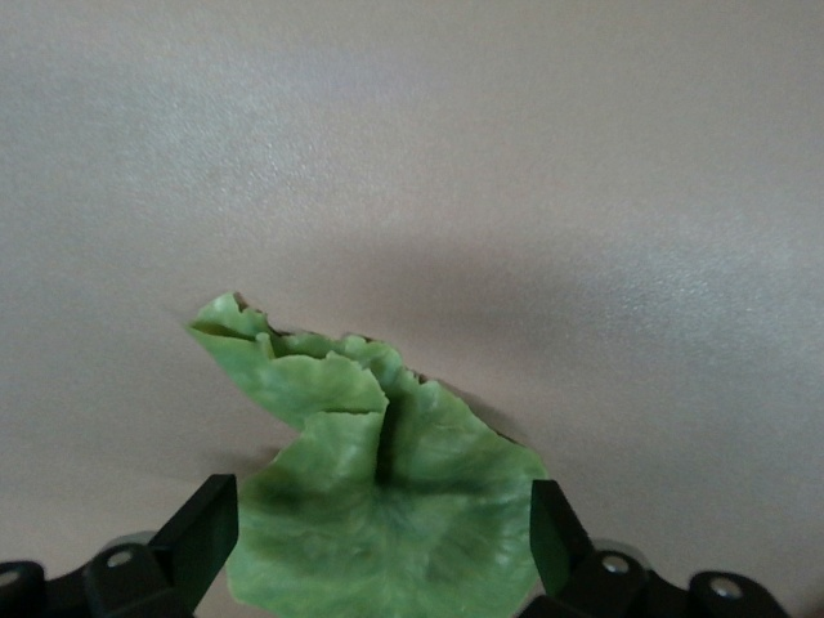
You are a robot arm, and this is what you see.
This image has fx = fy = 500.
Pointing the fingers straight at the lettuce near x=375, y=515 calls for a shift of 0.1 in to the left and 0.2 in down.
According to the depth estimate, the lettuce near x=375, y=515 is 6.5 in from the camera.
